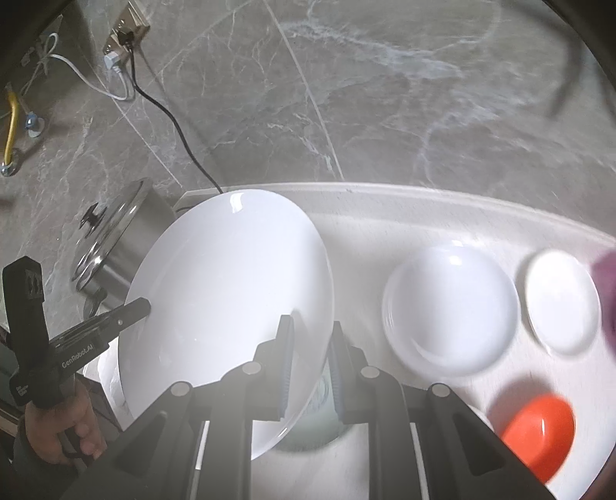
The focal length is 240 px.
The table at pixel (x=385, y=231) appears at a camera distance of 34 cm.
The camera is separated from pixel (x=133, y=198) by 28 cm.
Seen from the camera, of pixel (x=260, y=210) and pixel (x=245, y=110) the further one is pixel (x=245, y=110).
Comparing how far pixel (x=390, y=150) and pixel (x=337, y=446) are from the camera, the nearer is pixel (x=337, y=446).
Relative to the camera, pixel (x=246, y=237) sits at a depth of 16 cm.
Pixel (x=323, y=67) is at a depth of 21 cm.
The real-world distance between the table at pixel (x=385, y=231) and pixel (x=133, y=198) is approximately 39 cm.
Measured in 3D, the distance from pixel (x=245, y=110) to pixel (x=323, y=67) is 15 cm.
